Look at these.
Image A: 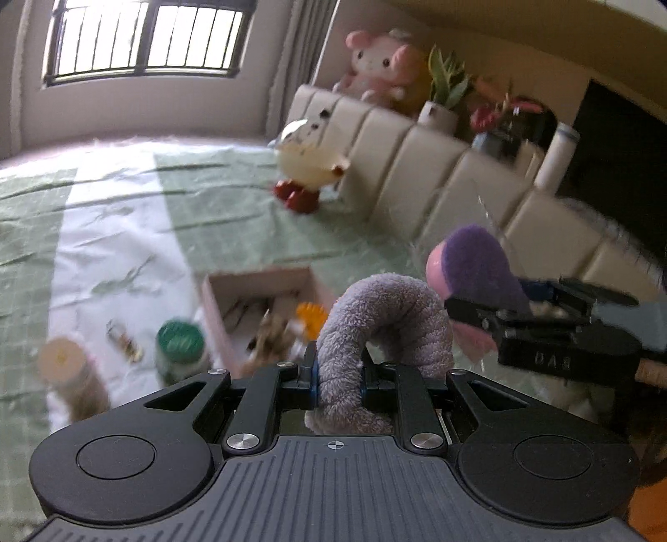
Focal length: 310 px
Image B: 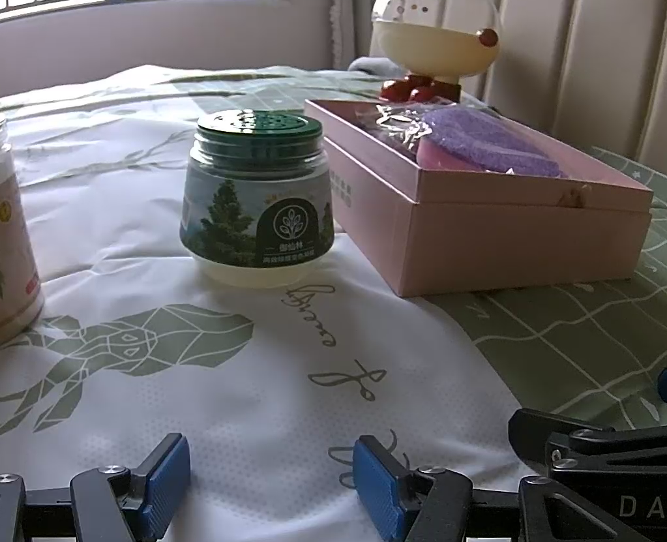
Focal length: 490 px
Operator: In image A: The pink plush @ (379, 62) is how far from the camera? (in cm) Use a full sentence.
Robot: The pink plush @ (379, 62) has a depth from the camera of 110.6 centimeters.
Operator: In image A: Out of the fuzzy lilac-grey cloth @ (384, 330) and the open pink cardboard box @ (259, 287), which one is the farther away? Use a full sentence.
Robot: Looking at the fuzzy lilac-grey cloth @ (384, 330) and the open pink cardboard box @ (259, 287), the one further back is the open pink cardboard box.
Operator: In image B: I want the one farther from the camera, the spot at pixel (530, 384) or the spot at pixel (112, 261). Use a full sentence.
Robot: Seen from the camera, of the spot at pixel (530, 384) and the spot at pixel (112, 261) the further one is the spot at pixel (112, 261).
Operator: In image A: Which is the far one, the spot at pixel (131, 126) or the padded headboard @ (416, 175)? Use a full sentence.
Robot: Of the spot at pixel (131, 126) and the padded headboard @ (416, 175), the camera is farther from the spot at pixel (131, 126).
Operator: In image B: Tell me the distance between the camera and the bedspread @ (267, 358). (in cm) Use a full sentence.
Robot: The depth of the bedspread @ (267, 358) is 19.9 centimeters.
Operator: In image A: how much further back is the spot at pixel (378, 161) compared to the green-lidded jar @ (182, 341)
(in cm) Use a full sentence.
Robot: The range offset of the spot at pixel (378, 161) beyond the green-lidded jar @ (182, 341) is 51.0 centimeters.
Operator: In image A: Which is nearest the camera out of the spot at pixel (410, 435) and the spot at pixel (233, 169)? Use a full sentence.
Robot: Looking at the spot at pixel (410, 435) and the spot at pixel (233, 169), what sits nearer the lens is the spot at pixel (410, 435).
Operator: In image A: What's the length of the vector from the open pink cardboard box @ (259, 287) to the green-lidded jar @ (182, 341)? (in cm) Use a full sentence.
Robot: The real-world distance between the open pink cardboard box @ (259, 287) and the green-lidded jar @ (182, 341) is approximately 20.7 centimeters.
